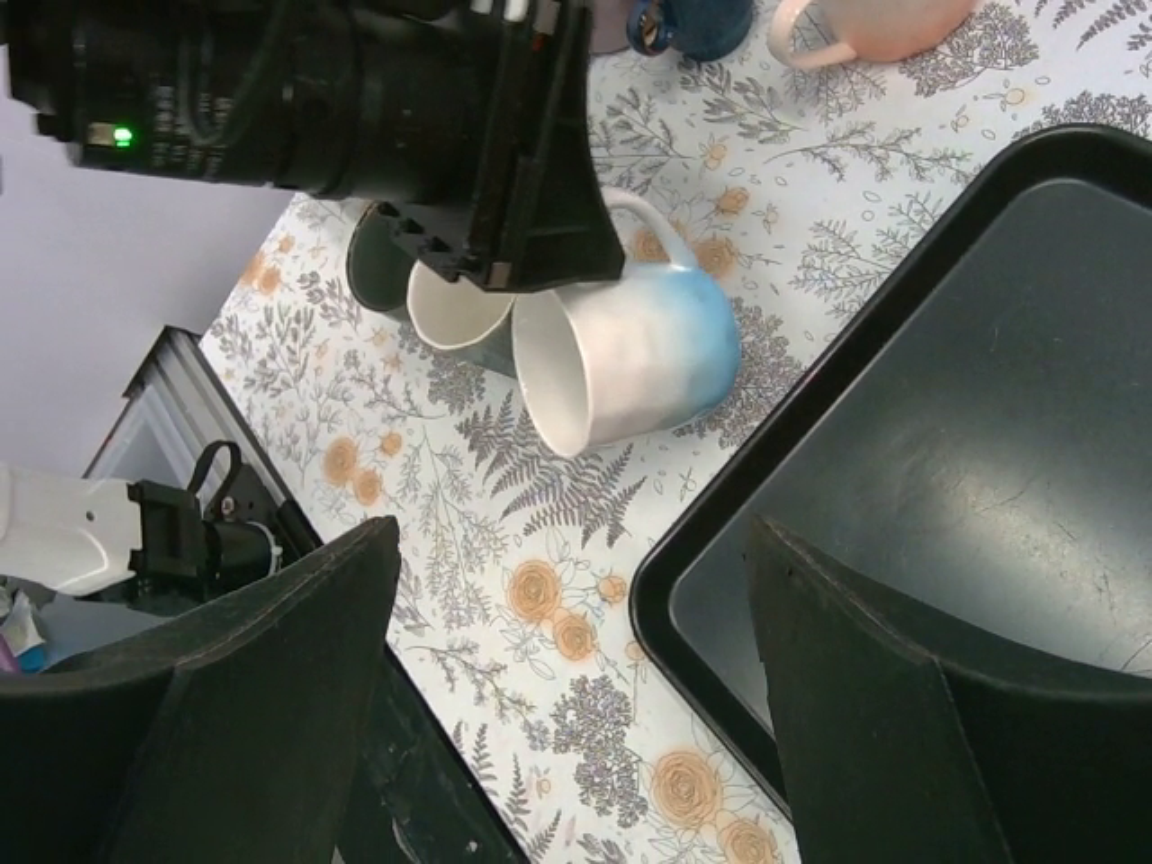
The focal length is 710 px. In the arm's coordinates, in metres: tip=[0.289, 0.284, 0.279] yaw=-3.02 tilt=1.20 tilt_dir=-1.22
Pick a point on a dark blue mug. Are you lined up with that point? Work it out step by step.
Dark blue mug: pixel (706, 31)
Going straight down, the gripper lands at: (826, 591)
Offset right in the picture ≈ -0.037 m
Offset up in the picture ≈ 0.344 m
Picture right, in the arm's axes = (cos(yaw), sin(yaw)) = (cos(-3.02), sin(-3.02)) = (-0.993, -0.121)
Picture up, in the arm's axes = (-sin(yaw), cos(yaw)) = (0.121, -0.993)
Move = offset right × picture right + offset up × picture up = -0.037 × (-0.993, -0.121) + 0.344 × (0.121, -0.993) = (0.078, -0.337) m
Goal = tip + move = (0.289, 0.284) + (0.078, -0.337) = (0.367, -0.053) m
Length of the move = √(0.078² + (-0.337)²) = 0.346 m
Lined up (within 0.02 m)? 0.346 ≥ 0.02, so no
